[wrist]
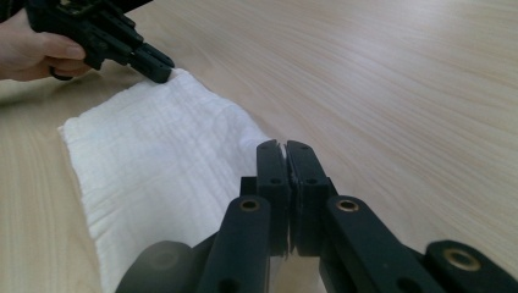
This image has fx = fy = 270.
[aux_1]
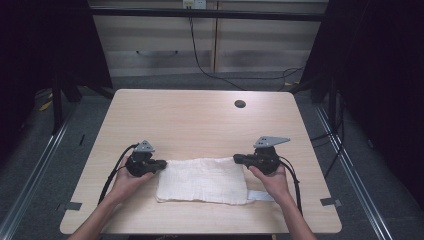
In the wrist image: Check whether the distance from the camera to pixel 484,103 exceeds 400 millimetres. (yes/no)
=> no
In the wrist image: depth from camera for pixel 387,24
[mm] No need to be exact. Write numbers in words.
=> two hundred ninety-one millimetres
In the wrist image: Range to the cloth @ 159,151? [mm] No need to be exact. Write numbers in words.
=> two hundred twenty-four millimetres
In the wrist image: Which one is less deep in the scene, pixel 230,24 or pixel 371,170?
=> pixel 371,170
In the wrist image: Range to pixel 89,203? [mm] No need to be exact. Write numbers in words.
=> two hundred ten millimetres
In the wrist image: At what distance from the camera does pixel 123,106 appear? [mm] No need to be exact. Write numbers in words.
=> two hundred seventy-six millimetres
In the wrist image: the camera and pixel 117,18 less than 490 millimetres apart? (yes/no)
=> yes
